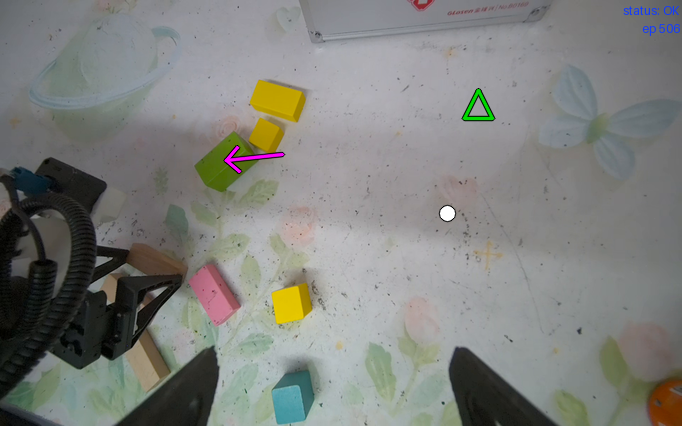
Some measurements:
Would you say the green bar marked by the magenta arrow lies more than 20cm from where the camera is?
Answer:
Yes.
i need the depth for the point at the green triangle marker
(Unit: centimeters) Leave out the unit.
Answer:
25.4
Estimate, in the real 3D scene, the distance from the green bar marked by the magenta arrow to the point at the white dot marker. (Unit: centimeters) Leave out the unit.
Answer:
24.6
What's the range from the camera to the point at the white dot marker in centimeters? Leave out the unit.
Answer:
24.7
